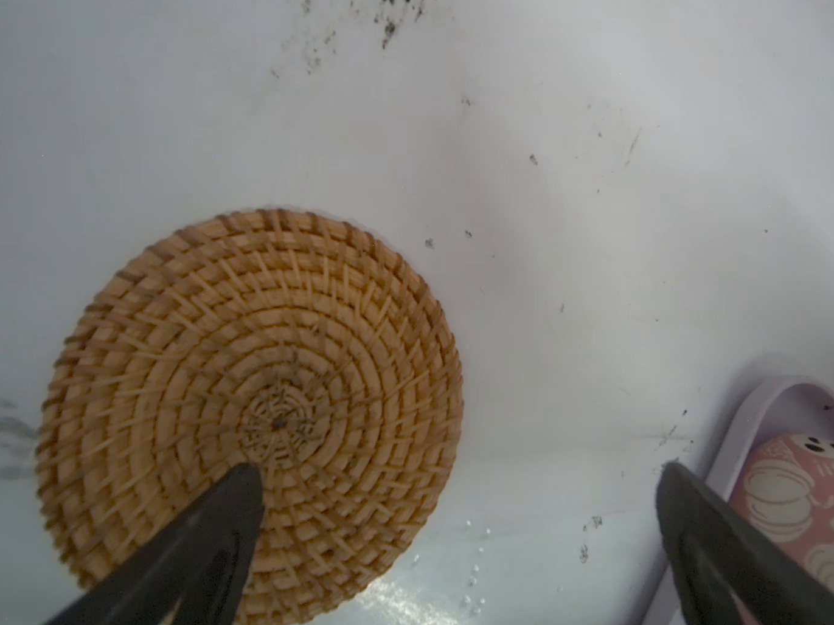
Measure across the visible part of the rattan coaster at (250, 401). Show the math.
Physical size ≈ 10.8 cm
Edge pixels: (56, 360), (451, 471)
Apparent size = √((451 − 56)² + (471 − 360)²) = 410 px
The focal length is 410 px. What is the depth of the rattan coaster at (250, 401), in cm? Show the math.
Distance = focal length × physical size / apparent size = 410 × 10.8 / 410 = 10.8 cm
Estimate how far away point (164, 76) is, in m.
0.11
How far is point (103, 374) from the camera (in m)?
0.10
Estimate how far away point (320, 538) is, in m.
0.12
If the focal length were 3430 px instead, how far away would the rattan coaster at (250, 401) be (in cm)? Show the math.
Distance = focal length × physical size / apparent size = 3430 × 10.8 / 410 = 90.4 cm
